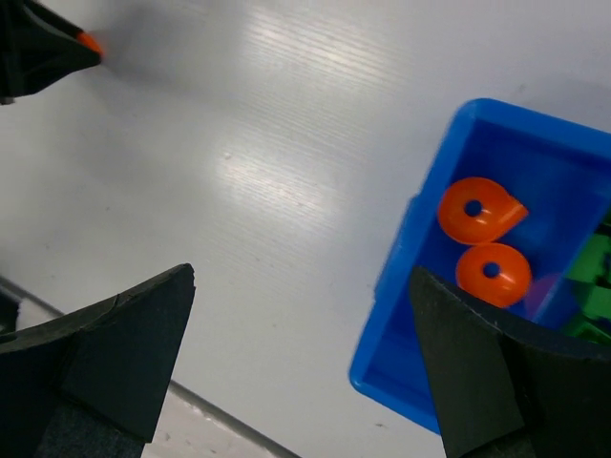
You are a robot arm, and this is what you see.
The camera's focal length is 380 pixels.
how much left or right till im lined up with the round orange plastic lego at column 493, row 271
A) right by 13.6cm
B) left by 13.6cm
A)

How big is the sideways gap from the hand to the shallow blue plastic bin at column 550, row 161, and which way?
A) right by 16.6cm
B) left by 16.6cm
A)

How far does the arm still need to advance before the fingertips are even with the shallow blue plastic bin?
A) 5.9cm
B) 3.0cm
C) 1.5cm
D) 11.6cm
D)

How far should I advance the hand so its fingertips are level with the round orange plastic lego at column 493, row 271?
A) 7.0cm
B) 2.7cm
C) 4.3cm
A)

